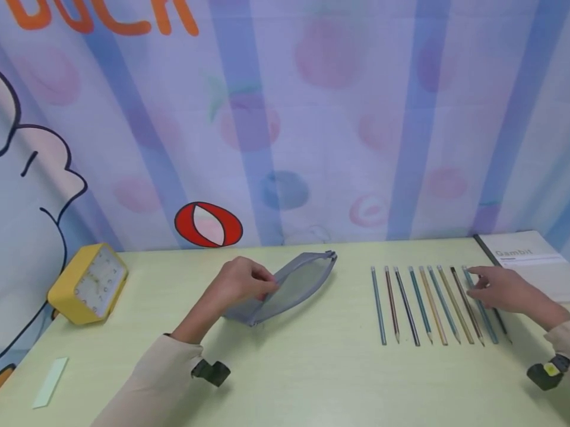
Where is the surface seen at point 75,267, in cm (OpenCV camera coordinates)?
(-36.4, 10.5, 57.2)

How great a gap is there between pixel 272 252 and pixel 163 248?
0.25 meters

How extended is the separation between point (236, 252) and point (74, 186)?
0.34 m

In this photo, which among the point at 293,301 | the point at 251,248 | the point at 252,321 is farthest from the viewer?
the point at 251,248

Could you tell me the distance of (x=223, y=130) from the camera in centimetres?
53.3

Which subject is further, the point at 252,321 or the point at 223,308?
the point at 252,321

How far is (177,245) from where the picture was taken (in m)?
0.72

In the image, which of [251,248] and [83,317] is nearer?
[83,317]

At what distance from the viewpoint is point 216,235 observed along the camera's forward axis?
69.0cm

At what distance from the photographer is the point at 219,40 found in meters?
0.45

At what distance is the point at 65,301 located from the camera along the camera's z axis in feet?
1.74

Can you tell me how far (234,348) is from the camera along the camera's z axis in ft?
1.66

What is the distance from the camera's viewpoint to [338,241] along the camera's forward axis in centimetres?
71.4

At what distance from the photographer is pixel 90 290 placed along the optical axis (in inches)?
22.68

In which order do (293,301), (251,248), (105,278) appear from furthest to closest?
1. (251,248)
2. (105,278)
3. (293,301)

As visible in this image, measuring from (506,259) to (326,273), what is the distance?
39.0 centimetres

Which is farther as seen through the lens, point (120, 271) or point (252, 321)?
point (120, 271)

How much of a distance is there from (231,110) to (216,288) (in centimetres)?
31.0

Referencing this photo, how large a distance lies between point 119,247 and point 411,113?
2.262 feet

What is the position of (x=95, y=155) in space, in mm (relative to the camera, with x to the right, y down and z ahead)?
(-342, -116, 593)

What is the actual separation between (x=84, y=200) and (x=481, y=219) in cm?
82.8

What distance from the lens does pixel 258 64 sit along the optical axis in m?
0.47

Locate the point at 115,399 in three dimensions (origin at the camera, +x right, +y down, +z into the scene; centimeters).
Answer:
(-19.0, 23.3, 36.6)
